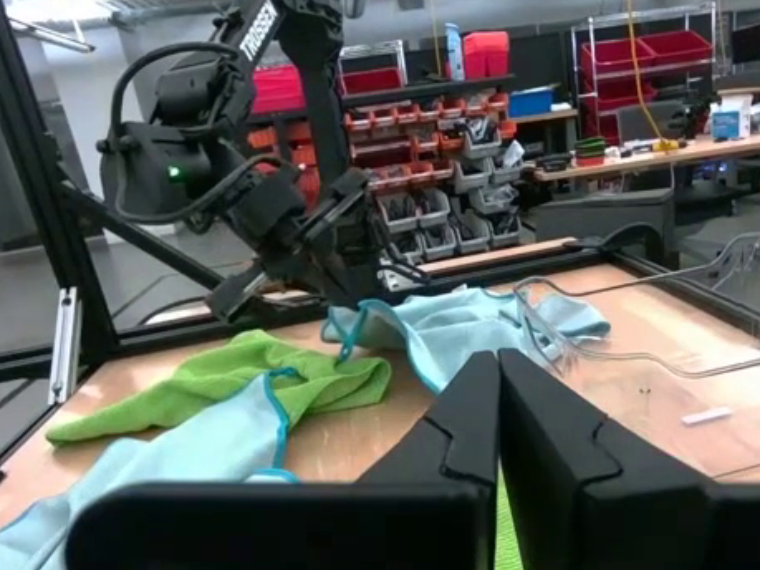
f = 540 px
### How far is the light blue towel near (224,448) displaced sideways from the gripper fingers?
Left: 0.182 metres.

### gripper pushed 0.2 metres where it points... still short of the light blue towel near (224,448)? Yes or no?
Yes.

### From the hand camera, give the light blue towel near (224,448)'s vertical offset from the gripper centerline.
Down: 0.214 metres.

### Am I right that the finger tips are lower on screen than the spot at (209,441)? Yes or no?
No.

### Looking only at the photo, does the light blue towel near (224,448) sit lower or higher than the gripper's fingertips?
Lower.

